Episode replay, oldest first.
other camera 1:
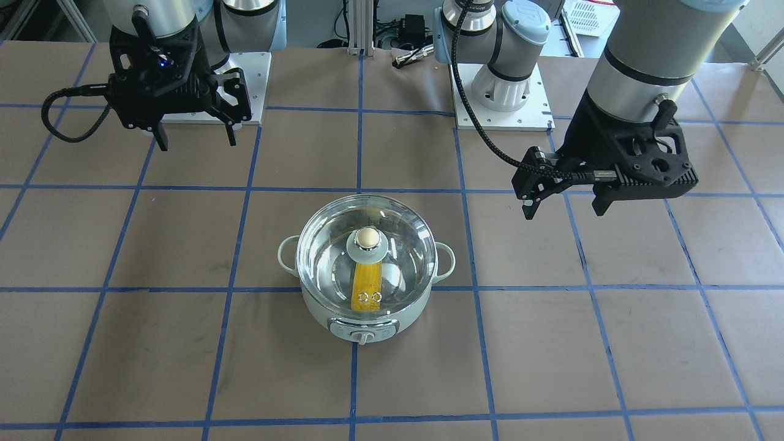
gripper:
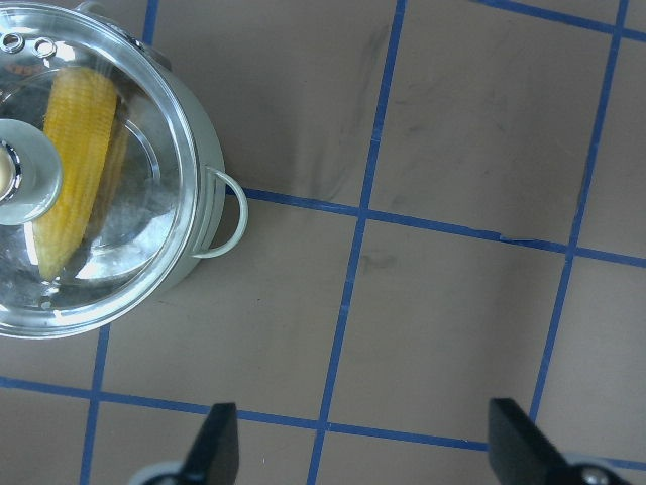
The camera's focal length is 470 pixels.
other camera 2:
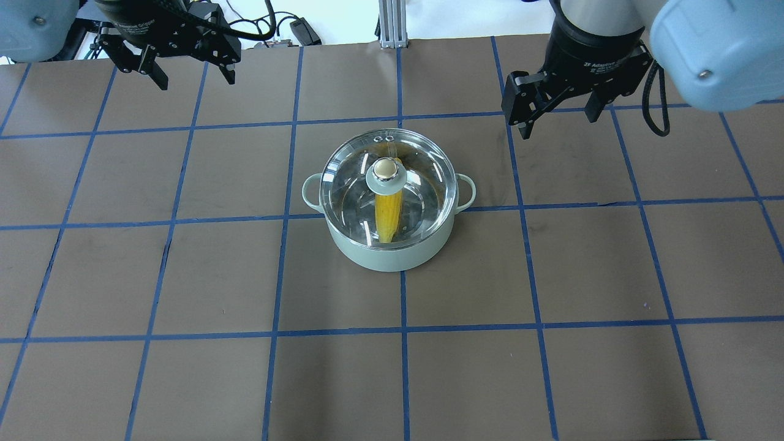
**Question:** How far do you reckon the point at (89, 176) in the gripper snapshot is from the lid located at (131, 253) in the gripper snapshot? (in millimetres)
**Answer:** ~73 mm

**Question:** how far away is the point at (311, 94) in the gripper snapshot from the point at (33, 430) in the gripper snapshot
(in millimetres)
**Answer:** ~459 mm

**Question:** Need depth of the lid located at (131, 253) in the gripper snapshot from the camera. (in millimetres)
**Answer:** ~397 mm

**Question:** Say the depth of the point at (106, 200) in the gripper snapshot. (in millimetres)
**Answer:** ~398 mm

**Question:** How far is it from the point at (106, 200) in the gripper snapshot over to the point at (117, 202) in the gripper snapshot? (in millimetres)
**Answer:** ~9 mm

